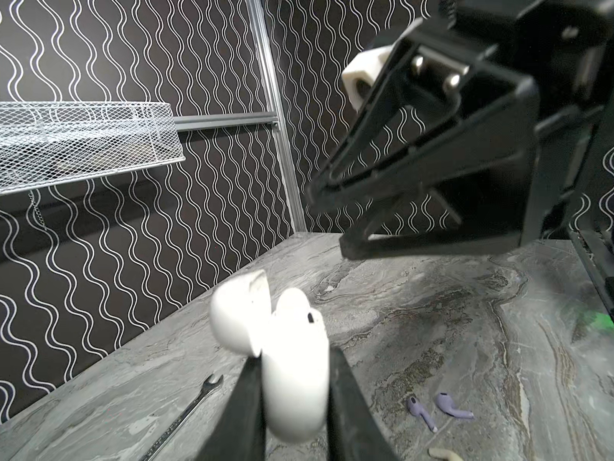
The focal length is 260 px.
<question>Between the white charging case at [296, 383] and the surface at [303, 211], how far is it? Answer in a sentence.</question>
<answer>My estimate is 91.7 cm.</answer>
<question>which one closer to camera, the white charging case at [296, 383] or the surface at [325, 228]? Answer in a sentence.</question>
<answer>The white charging case at [296, 383] is in front.</answer>
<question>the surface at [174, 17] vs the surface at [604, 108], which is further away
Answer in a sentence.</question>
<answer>The surface at [174, 17], it's more distant.</answer>
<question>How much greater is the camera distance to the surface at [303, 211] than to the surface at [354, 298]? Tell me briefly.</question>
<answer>by 47.9 cm</answer>
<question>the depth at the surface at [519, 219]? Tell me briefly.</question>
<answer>10.9 cm or so.</answer>
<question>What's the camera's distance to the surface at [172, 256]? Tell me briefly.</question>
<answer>Somewhere near 63.1 cm.</answer>
